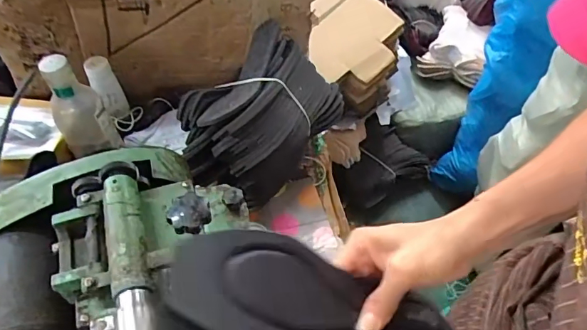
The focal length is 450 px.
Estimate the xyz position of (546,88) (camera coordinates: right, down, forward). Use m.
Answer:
(0.591, -0.179, 1.053)

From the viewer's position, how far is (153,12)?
0.746 metres

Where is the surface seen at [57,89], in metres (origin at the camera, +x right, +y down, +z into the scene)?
(-0.346, -0.110, 0.661)

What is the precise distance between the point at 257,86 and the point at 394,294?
0.449 metres

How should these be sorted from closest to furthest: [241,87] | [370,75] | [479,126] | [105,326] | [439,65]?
[105,326] < [241,87] < [370,75] < [479,126] < [439,65]

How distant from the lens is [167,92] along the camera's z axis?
2.902 feet

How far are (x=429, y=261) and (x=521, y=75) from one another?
118.8cm

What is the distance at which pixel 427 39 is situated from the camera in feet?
5.352

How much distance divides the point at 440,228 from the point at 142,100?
2.336 ft

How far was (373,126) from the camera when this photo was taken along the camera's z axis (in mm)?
1432

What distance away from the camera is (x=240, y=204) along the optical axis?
498 millimetres

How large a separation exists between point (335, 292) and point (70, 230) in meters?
0.304

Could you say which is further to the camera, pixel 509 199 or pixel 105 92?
pixel 105 92

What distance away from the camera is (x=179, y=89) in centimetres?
89.8

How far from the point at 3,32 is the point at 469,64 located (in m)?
1.397

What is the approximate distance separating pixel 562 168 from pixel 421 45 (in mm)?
1388

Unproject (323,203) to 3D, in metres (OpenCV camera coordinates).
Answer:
(0.052, 0.065, 0.771)

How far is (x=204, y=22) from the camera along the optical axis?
0.783 metres

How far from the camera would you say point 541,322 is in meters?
0.356

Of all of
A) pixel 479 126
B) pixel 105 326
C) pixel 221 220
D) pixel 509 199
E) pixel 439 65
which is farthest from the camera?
pixel 439 65

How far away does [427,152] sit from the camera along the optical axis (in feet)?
5.230

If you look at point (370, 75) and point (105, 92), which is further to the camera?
point (370, 75)
